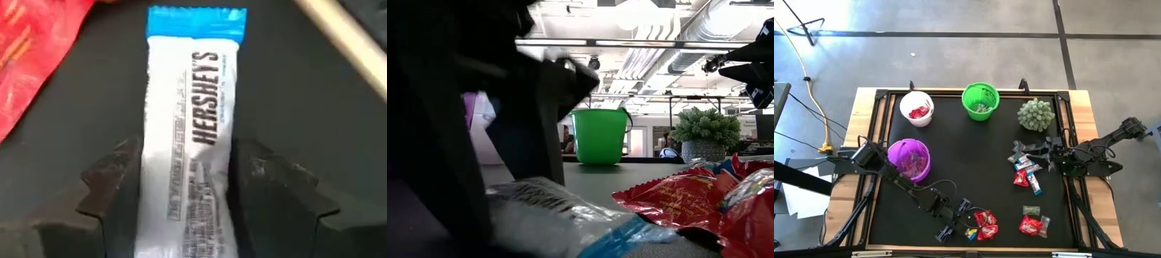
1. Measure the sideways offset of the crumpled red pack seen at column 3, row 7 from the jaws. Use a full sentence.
The off-center distance of the crumpled red pack seen at column 3, row 7 from the gripper centerline is 6.7 centimetres left.
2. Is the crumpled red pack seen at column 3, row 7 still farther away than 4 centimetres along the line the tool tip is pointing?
No.
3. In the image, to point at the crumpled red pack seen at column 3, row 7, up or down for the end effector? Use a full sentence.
In image space, the end effector points at the crumpled red pack seen at column 3, row 7 after moving up.
